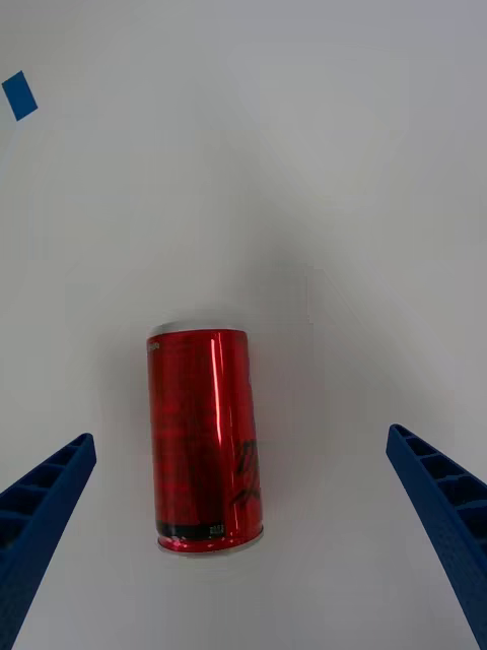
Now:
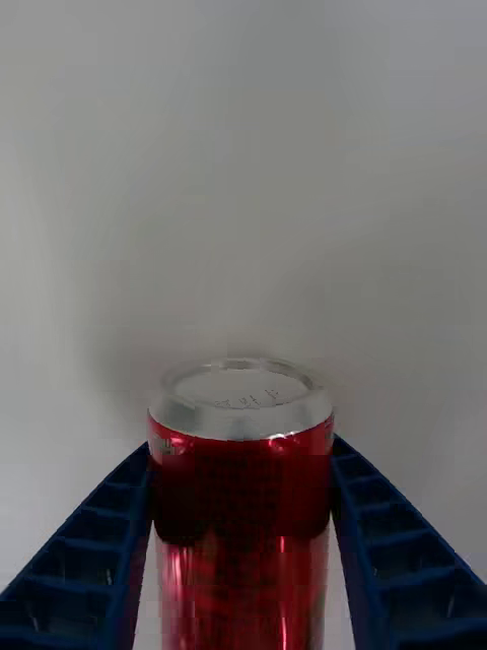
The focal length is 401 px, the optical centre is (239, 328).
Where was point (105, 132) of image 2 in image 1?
[112, 237]
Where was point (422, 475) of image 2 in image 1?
[312, 386]
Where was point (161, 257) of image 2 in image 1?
[144, 291]
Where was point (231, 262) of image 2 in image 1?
[181, 286]
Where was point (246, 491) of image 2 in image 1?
[185, 363]
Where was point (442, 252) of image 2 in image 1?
[286, 257]
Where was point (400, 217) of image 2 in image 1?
[261, 245]
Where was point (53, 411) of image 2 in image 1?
[85, 397]
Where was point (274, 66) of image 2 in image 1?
[189, 194]
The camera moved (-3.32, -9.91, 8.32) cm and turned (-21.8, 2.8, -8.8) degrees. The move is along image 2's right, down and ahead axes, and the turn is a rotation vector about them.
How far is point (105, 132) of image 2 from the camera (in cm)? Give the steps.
Same point in image 1: (112, 237)
Lens distortion: small
With the camera's turn undone = (112, 237) rotated by (21.8, -2.8, 8.8) degrees = (95, 22)
Disparity in y = 22 − 132 = -110 px
Pixels from centre = 22 − 328 = -306 px
Depth = (focal length × move down − pixels from centre × move ahead) ÷ disparity = (401 × (-9.91) − (-306) × 8.32) ÷ (-110) = (-3973.91 − (-2545.92)) ÷ (-110) = -1427.99 ÷ (-110) = 13.0 cm
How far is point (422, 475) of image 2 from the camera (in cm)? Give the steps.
Same point in image 1: (312, 386)
Lens distortion: small
With the camera's turn undone = (312, 386) rotated by (21.8, -2.8, 8.8) degrees = (295, 241)
Disparity in y = 241 − 475 = -234 px
Pixels from centre = 241 − 328 = -87 px
Depth = (focal length × move down − pixels from centre × move ahead) ÷ disparity = (401 × (-9.91) − (-87) × 8.32) ÷ (-234) = (-3973.91 − (-723.84)) ÷ (-234) = -3250.07 ÷ (-234) = 13.9 cm
